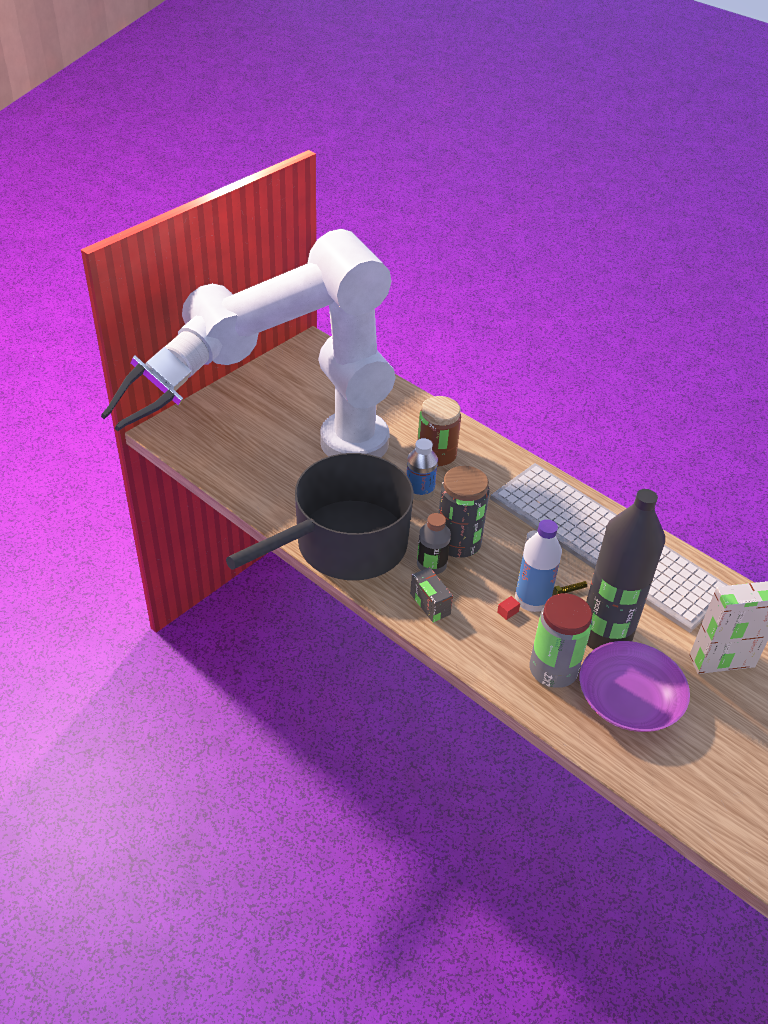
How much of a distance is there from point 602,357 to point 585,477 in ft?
1.90

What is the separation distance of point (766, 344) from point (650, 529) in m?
2.13

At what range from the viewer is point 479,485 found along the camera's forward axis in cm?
172.2

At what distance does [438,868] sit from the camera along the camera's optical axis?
2.04m

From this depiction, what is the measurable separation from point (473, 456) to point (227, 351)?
0.51 metres

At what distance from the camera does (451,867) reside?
6.717 ft

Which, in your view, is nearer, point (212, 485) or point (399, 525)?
point (399, 525)

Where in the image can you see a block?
[508, 608]

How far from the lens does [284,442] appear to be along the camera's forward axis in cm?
201.1

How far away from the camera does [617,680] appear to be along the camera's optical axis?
163.3 cm

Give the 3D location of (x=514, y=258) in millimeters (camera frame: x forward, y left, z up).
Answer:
(3687, -463, 899)

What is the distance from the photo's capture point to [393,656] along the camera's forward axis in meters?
2.41

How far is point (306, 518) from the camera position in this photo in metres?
1.71

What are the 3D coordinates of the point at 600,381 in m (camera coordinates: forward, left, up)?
(3.194, -0.665, 0.401)

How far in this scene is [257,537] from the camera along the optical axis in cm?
185.4

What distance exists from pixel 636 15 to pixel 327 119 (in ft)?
6.92

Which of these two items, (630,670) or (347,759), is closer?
(630,670)

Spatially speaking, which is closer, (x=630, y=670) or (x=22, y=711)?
(x=630, y=670)
